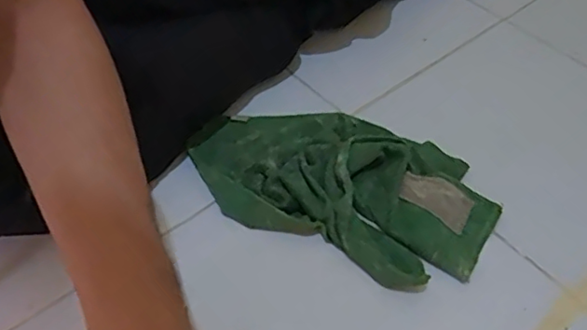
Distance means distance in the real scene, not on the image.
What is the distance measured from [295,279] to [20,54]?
11.99 inches

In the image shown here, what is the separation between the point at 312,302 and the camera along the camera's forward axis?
1.733ft

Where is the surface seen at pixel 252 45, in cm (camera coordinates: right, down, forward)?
(-4.4, -12.6, 62.5)

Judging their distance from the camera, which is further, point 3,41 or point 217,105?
point 217,105

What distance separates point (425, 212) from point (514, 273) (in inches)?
3.82

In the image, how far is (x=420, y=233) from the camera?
0.549m

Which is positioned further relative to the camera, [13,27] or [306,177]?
[306,177]

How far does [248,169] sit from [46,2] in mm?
286

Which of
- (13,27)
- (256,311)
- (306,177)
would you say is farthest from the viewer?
(306,177)

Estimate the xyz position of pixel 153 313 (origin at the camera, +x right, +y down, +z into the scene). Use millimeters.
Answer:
(-81, 86, 343)

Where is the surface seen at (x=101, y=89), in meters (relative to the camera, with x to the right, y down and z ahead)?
(-0.115, -0.045, 0.356)

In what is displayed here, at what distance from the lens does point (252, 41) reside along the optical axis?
2.049ft

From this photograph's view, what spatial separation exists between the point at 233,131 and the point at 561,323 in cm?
37.5

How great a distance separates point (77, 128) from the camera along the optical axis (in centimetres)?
33.8

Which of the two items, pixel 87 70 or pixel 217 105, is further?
pixel 217 105

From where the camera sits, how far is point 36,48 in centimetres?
34.3

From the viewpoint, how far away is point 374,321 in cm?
52.1

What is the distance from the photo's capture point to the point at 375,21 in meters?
0.764

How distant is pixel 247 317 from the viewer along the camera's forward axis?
20.15 inches

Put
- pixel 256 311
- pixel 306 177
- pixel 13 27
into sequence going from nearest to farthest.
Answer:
pixel 13 27, pixel 256 311, pixel 306 177

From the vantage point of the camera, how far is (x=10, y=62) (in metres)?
0.349

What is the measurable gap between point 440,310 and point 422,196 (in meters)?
0.106
